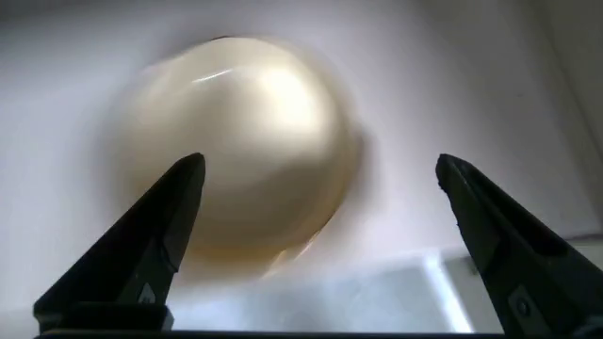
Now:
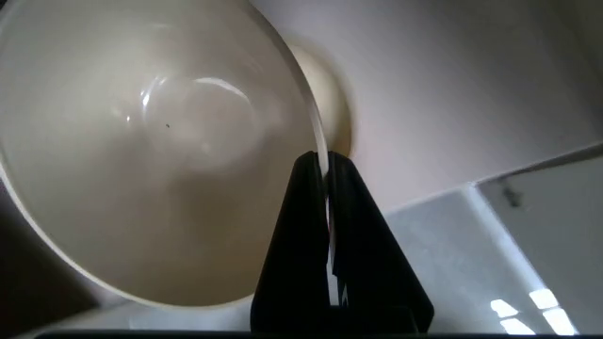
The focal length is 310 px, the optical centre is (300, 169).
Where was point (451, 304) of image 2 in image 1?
out of view
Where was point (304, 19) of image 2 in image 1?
[286, 29]
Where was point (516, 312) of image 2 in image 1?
out of view
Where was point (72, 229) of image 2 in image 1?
out of view
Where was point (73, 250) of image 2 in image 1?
out of view
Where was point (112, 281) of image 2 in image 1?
out of view
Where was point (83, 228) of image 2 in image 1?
out of view
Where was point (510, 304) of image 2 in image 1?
out of view
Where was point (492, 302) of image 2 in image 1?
out of view
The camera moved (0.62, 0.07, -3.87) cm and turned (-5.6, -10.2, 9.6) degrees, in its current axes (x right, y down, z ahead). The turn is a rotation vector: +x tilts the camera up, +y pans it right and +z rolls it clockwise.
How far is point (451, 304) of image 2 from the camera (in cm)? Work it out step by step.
Match in image 1: out of view, so can't triangulate
Estimated depth ≈ 54.6 cm
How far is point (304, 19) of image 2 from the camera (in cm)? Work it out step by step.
Match in image 1: (286, 29)
Lens distortion: small
Without the rotation = (286, 29) rotated by (5.6, 10.2, -9.6) degrees = (315, -9)
Disparity in y = -9 - 19 = -28 px
Pixels from centre = -9 - 169 = -178 px
Depth = (focal length × move down - pixels from centre × move ahead) / disparity = (310 × 0.07 - (-178) × (-3.87)) / (-28) = (21.7 - 688.86) / (-28) = -667.16 / (-28) = 23.8 cm
